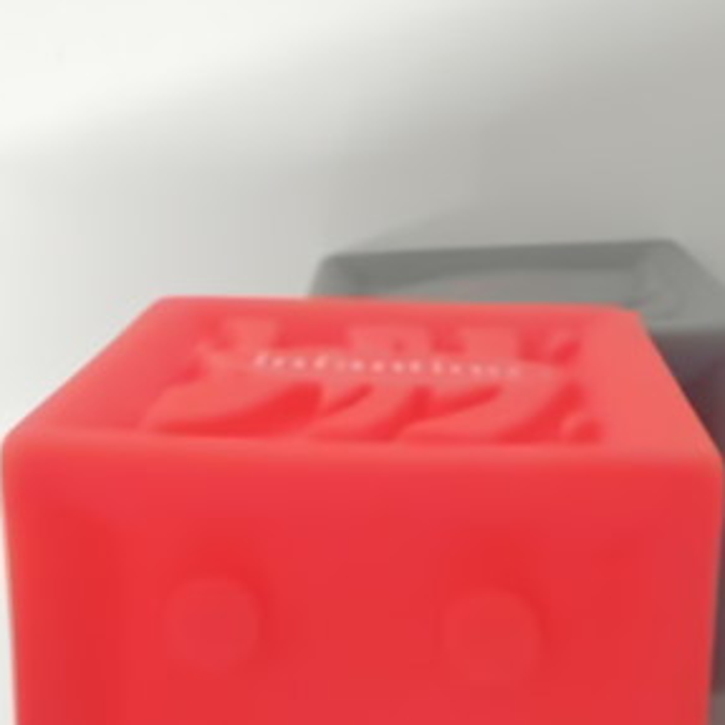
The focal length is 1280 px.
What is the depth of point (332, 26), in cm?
18.6
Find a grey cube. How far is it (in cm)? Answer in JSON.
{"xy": [706, 332], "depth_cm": 14.4}
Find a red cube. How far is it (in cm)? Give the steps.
Pixel: (365, 562)
Edges: (16, 650), (708, 650)
Size in pixels = 708 - 16 = 692 px
Actual size ≈ 5.3 cm
Distance = focal length * actual size / size in pixels = 1280 * 5.3 / 692 = 9.8 cm
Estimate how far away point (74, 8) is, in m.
0.18
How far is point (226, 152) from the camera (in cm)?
19.1
